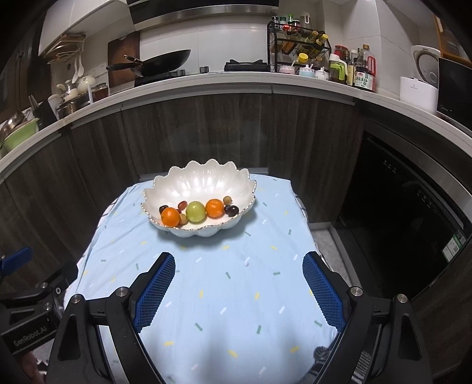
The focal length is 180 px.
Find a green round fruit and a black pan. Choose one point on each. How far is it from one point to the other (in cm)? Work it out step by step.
Green round fruit: at (195, 212), depth ≈ 40.9 cm
Black pan: at (169, 61), depth ≈ 62.2 cm
Difference across the image ≈ 72.7 cm
Depth difference = 62.2 - 40.9 = 21.3 cm
Distance = √(difference across the image² + depth difference²) = √(72.7² + 21.3²) = 75.8 cm
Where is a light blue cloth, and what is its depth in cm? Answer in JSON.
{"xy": [239, 316], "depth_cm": 25.5}
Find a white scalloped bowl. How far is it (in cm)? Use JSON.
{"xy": [197, 182], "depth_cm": 53.8}
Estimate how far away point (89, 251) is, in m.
0.333
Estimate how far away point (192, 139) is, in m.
0.661
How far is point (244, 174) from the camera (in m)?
0.488
